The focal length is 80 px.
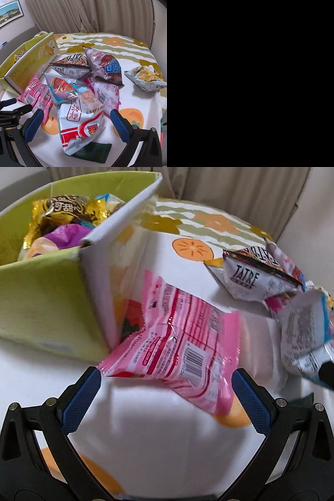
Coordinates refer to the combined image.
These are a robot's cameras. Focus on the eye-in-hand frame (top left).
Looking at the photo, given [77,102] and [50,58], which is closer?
[77,102]

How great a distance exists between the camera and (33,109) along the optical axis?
171mm

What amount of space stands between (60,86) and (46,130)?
146 millimetres

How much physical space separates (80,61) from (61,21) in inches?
58.59

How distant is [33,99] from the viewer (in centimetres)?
18.0

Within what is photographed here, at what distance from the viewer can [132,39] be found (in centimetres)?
81.2

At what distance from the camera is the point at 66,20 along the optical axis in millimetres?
1061

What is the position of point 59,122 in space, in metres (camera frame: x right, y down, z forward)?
(-0.030, 0.050, 0.090)

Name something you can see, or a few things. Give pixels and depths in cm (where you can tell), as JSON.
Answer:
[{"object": "dark green packet", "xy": [92, 152], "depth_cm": 11.8}, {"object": "TATRE bag", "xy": [70, 68], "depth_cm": 18.6}, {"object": "lilac bag", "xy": [105, 64], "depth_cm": 18.2}, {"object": "opened chips bag", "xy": [146, 78]}, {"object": "floral tablecloth", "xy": [114, 42], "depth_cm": 77.4}, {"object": "pink bag", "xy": [36, 92], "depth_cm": 18.7}]

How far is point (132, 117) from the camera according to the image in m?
0.158

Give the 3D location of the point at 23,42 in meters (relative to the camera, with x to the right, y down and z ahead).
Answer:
(-1.033, -0.769, 0.964)

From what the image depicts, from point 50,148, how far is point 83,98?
6.28 inches

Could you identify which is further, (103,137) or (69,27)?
(69,27)

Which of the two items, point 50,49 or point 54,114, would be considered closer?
point 54,114

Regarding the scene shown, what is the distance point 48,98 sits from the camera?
0.639 feet

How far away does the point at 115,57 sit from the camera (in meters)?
0.611

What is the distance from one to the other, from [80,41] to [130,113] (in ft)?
3.210

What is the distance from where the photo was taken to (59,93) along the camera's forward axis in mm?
104
